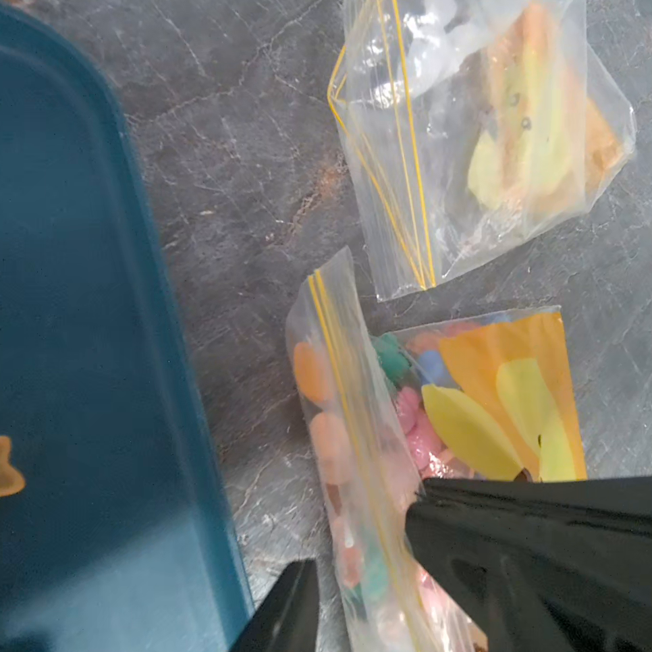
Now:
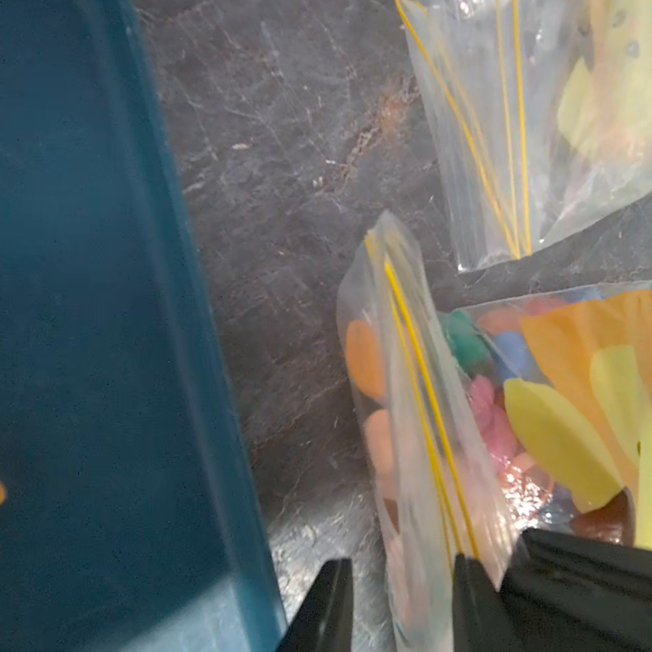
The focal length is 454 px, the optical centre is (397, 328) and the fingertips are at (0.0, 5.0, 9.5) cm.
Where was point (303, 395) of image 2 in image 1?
[260, 407]
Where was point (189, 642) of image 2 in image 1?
[169, 609]
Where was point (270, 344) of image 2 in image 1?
[232, 366]
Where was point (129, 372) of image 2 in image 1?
[120, 388]
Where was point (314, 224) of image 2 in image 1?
[267, 270]
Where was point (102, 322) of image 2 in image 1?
[99, 351]
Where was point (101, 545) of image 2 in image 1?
[97, 525]
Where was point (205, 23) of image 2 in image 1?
[178, 121]
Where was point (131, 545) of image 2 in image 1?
[121, 526]
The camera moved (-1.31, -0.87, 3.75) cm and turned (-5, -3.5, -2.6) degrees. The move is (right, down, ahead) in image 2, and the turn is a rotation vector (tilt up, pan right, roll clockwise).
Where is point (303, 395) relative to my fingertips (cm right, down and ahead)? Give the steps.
In image 1: (260, 407)
Lens distortion: small
With the camera's turn undone = (260, 407) rotated by (5, 3.5, 2.6) degrees = (289, 360)
Disparity in y = 360 - 395 = -35 px
Pixels from centre = 360 - 328 = 32 px
Depth = (focal length × move down - pixels from centre × move ahead) / disparity = (454 × (-0.87) - 32 × 3.75) / (-35) = (-394.98 - 120) / (-35) = -514.98 / (-35) = 14.7 cm
Right of the camera ≈ -3.1 cm
Down from the camera ≈ 2.0 cm
From the fingertips = (right, down, depth) - fingertips = (-3.1, 2.0, 14.7) - (0.0, 5.0, 9.5) = (-3.1, -3.0, 5.2) cm
Between the fingers? no
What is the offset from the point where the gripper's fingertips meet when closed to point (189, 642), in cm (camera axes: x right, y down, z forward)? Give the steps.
In image 1: (169, 609)
Lens distortion: small
With the camera's turn undone = (169, 609) rotated by (5, 3.5, 2.6) degrees = (202, 541)
Disparity in y = 541 - 642 = -101 px
Pixels from centre = 541 - 328 = 213 px
Depth = (focal length × move down - pixels from centre × move ahead) / disparity = (454 × (-0.87) - 213 × 3.75) / (-101) = (-394.98 - 798.75) / (-101) = -1193.73 / (-101) = 11.8 cm
Right of the camera ≈ -5.4 cm
Down from the camera ≈ 7.7 cm
From the fingertips = (right, down, depth) - fingertips = (-5.4, 7.7, 11.8) - (0.0, 5.0, 9.5) = (-5.4, 2.7, 2.3) cm
Between the fingers? no
